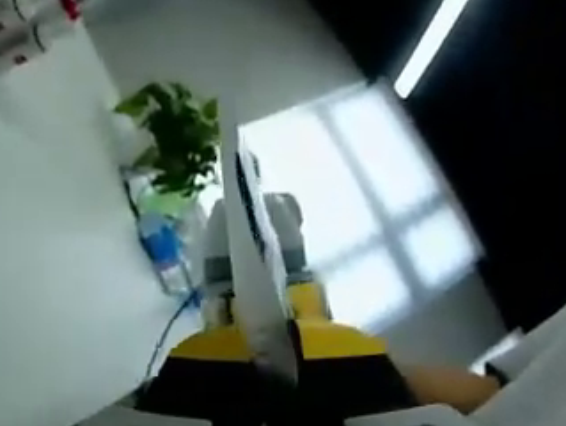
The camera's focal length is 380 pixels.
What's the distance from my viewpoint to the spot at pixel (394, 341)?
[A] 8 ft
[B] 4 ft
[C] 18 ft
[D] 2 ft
[A]
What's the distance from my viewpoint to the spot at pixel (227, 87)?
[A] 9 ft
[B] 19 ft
[A]
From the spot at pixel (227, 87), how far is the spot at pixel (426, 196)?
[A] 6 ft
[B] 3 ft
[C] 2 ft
[A]
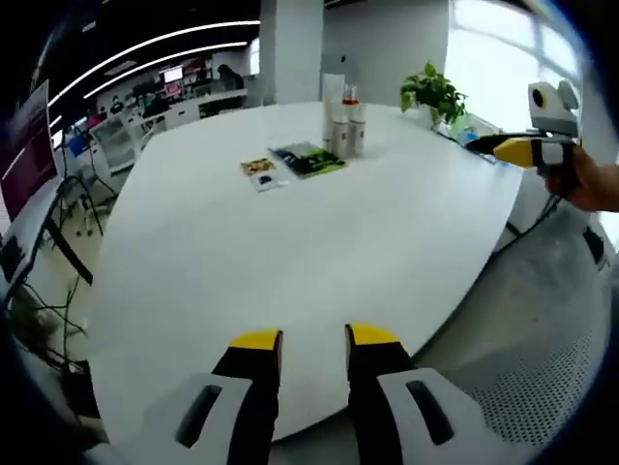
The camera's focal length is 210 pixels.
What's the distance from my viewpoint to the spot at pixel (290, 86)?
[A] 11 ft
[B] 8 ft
[B]
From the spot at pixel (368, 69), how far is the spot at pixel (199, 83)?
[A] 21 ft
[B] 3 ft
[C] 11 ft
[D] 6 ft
[C]
